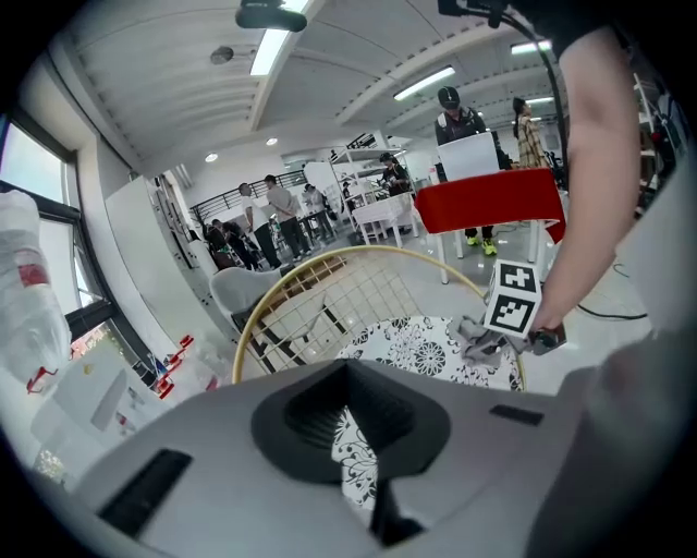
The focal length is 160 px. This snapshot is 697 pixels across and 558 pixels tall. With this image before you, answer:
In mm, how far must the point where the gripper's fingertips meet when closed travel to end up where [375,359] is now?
284

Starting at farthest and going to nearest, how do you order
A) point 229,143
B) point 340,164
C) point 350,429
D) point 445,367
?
1. point 340,164
2. point 229,143
3. point 445,367
4. point 350,429

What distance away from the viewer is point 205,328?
1.114m

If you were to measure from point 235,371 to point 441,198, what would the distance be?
124.4 cm

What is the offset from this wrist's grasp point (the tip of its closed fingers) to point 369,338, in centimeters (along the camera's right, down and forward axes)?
(4.3, 8.7, 26.5)

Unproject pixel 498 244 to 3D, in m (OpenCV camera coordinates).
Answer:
(1.648, -0.377, 1.425)

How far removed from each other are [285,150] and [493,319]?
5.702 metres

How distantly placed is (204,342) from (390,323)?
148.7cm

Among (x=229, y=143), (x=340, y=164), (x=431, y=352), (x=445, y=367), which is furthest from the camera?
(x=340, y=164)

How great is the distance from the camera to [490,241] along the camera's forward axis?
1440 mm

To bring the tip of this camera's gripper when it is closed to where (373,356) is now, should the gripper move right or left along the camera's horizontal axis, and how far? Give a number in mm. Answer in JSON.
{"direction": "right", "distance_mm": 50}

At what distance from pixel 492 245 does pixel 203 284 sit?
9.767 ft

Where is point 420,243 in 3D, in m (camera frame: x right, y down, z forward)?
(1.072, -0.522, 2.283)

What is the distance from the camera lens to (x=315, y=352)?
1.122m

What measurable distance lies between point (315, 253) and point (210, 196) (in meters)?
3.576

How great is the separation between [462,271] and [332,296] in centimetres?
133.6

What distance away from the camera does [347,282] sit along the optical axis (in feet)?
6.572

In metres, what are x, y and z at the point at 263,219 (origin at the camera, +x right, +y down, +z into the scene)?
(-1.370, -0.960, 2.411)

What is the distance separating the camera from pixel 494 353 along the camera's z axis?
0.226m

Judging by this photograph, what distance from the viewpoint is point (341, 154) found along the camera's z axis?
104.08 inches

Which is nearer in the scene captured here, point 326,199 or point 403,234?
point 403,234

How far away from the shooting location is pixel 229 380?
1.012 m

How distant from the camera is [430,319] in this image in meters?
0.398

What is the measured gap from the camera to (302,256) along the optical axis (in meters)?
2.878

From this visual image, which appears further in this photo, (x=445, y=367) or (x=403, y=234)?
(x=403, y=234)

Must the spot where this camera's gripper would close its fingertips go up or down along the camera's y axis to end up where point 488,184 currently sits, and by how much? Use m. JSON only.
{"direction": "up", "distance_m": 0.578}

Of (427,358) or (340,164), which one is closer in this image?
(427,358)
